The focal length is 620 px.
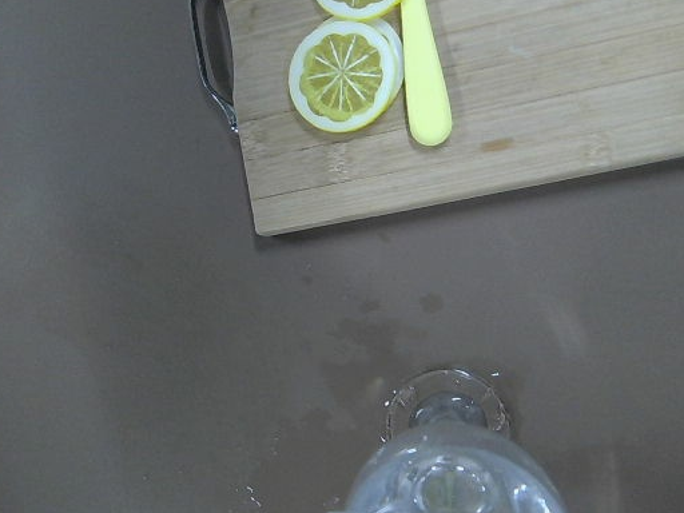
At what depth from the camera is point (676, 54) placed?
1.043ft

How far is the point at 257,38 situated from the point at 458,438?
0.25 meters

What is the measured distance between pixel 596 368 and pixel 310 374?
6.22 inches

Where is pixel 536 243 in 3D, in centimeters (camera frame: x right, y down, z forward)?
(10.6, -0.7, 34.1)

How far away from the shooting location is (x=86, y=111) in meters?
0.39

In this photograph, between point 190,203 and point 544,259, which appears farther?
point 190,203

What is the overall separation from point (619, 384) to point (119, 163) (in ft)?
1.04

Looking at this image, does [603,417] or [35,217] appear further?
[35,217]

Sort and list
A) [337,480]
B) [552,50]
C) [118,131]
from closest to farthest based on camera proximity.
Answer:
1. [552,50]
2. [337,480]
3. [118,131]

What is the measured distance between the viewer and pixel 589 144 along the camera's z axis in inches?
12.76

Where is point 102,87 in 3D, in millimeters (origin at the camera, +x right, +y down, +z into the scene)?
(-149, -105, 383)

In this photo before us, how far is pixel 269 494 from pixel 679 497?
226 millimetres

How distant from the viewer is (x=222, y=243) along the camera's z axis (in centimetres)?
37.0

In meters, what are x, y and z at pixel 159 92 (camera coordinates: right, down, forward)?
(-0.111, -0.100, 0.377)

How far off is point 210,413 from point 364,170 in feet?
0.56

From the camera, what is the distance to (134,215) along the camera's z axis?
379 mm

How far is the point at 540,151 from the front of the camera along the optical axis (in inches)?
12.91

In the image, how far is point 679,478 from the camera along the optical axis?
0.33 m

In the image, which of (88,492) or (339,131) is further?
(88,492)

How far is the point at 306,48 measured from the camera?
340 mm

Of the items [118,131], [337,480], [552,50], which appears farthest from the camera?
[118,131]

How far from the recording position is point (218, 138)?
1.217ft

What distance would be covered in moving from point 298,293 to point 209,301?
0.06 metres
